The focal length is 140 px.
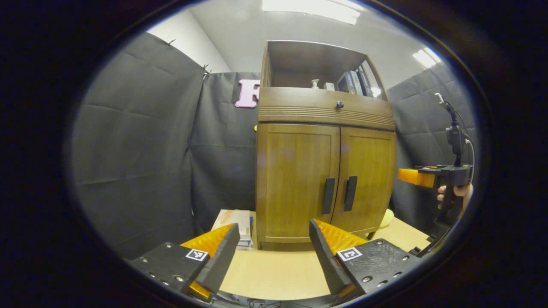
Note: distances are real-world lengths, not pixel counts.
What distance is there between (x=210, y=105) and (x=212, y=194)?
999mm

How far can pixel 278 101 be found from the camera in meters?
0.450

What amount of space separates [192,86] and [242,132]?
0.839 m

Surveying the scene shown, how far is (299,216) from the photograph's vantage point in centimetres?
46.9

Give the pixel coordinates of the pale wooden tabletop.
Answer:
[274,273]

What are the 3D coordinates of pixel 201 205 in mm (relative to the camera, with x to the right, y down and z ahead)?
(-732, 555, 1174)

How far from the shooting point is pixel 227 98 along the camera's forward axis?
1173 mm

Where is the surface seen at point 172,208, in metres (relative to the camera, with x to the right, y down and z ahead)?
(-0.829, 0.486, 0.824)

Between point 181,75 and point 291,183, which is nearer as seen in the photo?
point 291,183

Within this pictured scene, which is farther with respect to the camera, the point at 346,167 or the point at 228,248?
the point at 346,167

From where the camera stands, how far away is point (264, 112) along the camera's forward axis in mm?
453

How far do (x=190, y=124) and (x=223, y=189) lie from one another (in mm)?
773

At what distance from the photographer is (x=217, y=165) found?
3.864 ft

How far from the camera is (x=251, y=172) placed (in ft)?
3.827

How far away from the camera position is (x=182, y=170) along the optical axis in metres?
1.007

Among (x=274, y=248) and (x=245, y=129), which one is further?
(x=245, y=129)

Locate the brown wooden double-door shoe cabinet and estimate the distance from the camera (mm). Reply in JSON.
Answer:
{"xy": [325, 171], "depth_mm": 454}

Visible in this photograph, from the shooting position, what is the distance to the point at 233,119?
1.169m

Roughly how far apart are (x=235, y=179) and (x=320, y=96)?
1.015 m
